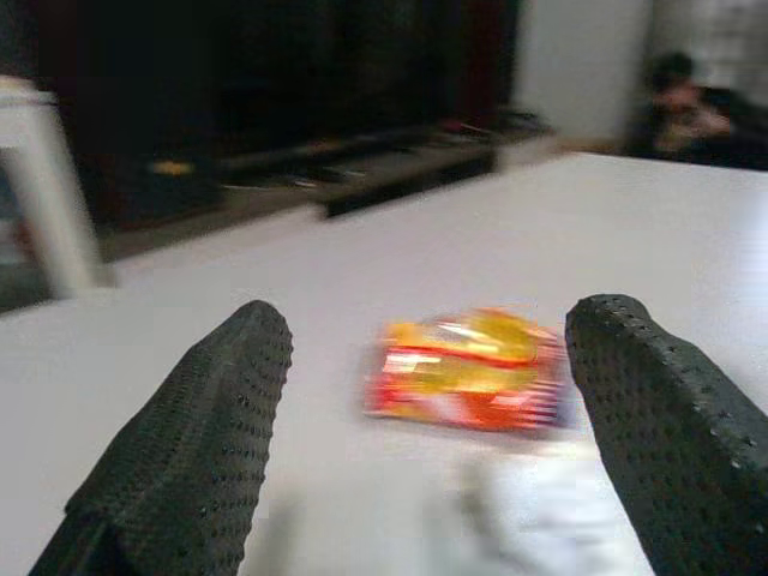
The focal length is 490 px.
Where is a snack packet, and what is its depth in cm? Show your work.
Position in the image: (469, 371)
Opposite edges: (373, 365), (559, 371)
Span in pixels = √((559 − 373)² + (371 − 365)²) = 186 px
Actual span ≈ 9.8 cm
Depth = focal length × actual span ÷ span in pixels = 490 × 9.8 ÷ 186 = 25.8 cm
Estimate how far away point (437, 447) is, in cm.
21.6
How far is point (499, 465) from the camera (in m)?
0.202
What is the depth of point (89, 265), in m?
0.843
